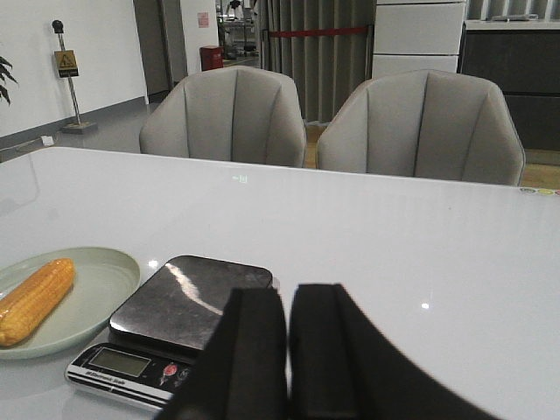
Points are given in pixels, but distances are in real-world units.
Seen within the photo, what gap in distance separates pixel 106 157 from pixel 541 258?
90.2cm

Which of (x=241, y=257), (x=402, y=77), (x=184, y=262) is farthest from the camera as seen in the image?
(x=402, y=77)

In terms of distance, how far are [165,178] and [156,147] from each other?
361mm

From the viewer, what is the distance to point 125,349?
0.410 meters

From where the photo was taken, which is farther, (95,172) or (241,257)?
(95,172)

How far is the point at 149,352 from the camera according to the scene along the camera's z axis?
0.405 m

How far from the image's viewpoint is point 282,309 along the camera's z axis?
0.336ft

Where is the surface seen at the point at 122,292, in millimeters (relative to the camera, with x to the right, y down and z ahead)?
(-185, 111, 518)

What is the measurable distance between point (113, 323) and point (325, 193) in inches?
18.64

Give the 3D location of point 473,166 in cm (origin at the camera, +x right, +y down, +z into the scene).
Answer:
(46.0, -7.8, 101.6)

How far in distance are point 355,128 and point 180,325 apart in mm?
822

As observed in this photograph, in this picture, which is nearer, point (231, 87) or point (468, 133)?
point (468, 133)

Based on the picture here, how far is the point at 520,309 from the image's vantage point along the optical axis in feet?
1.604

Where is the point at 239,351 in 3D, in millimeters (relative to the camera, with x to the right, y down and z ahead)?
(-8, 30, 86)

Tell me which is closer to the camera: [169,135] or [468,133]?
[468,133]

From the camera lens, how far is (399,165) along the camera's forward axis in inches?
44.80

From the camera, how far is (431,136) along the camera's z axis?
1096 mm

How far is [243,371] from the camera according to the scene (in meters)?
0.080

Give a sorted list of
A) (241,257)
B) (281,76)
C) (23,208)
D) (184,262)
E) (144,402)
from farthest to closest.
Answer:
(281,76)
(23,208)
(241,257)
(184,262)
(144,402)

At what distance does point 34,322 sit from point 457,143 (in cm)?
95.3

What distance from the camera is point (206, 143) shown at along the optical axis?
1.277 meters

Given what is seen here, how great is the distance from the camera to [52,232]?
688 mm

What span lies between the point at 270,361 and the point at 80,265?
559mm
